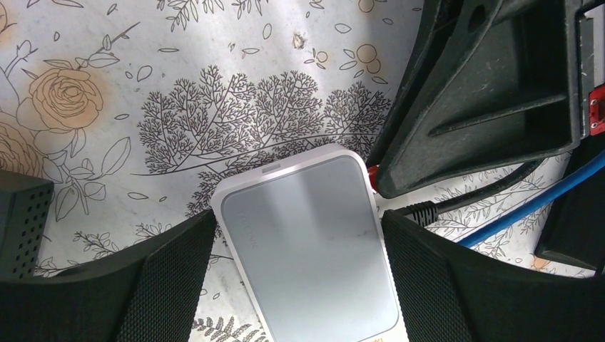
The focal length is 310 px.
**Work out how far the white switch at (307, 249) is from the camera's viewpoint.
A) 303 mm B) 143 mm**
B

**What's the distance between the gripper's fingertips and the black perforated box at (21, 221)?
A) 72 mm B) 48 mm C) 109 mm D) 31 mm**
C

**How much do the fingers need to go left or right to get in line with the white switch at (307, 249)? Use mm.**
4 mm right

